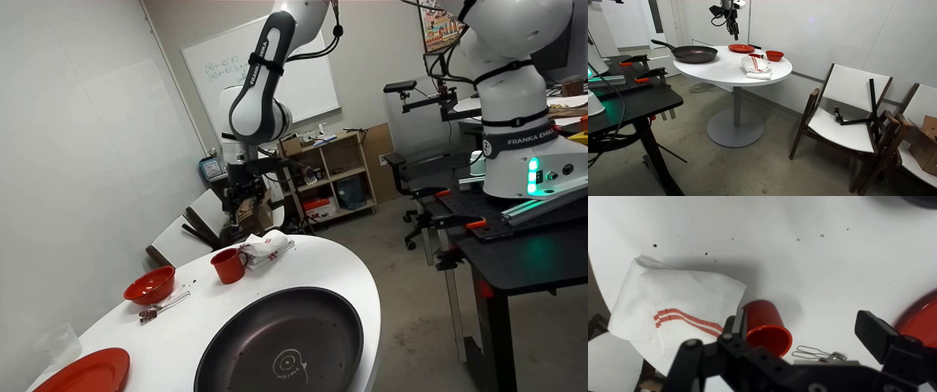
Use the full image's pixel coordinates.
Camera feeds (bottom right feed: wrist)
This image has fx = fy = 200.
is the tabletop seen at <779, 250> nearer to camera compared to the spot at pixel <904, 324>
Return a boolean. True
distance from camera to the spot at pixel <884, 251>? About 14.7 inches
Using depth, how far is the spot at pixel <761, 276> from the tabletop seen at <779, 250>? About 2.2 inches
Please report the distance between the lens and the spot at pixel <761, 276>. About 14.1 inches
Find the distance between the spot at pixel <885, 272> and the camera. About 15.8 inches
From where this photo was taken, how far away is the spot at pixel <806, 286>? About 15.3 inches
How much distance separates the camera from the spot at pixel <870, 349>? About 5.5 inches
